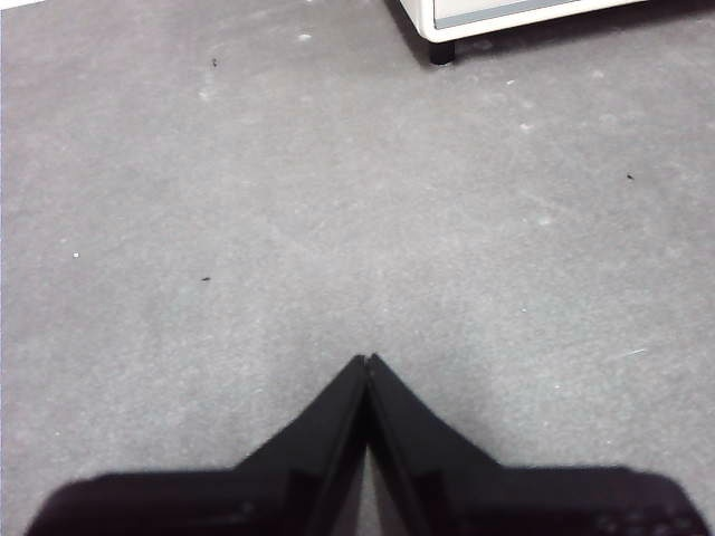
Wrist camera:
How far away from the viewer does the surface at x=525, y=366 sit? (in inches) A rough figure will do. Reply in plain English.
Around 8in.
Is the surface at x=333, y=392 or the surface at x=67, y=166 the nearer one? Reply in plain English.
That would be the surface at x=333, y=392.
Is the surface at x=520, y=182 set back farther from the camera than the surface at x=133, y=107?
No
